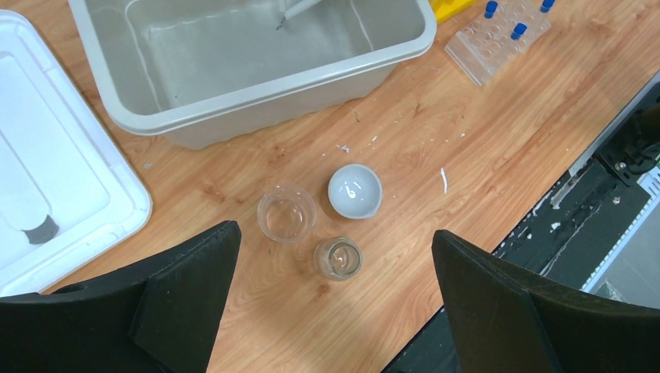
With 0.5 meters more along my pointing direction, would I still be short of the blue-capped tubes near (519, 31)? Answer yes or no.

no

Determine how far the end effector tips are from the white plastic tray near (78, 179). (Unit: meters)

0.355 meters

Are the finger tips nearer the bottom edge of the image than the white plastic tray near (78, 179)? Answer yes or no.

yes

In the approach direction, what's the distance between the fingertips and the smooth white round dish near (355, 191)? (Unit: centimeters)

17.3 centimeters

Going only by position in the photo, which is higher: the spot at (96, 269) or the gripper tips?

the gripper tips

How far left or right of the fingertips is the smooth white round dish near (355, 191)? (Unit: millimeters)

right by 20 millimeters

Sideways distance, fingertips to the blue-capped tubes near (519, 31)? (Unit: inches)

right by 8.6 inches

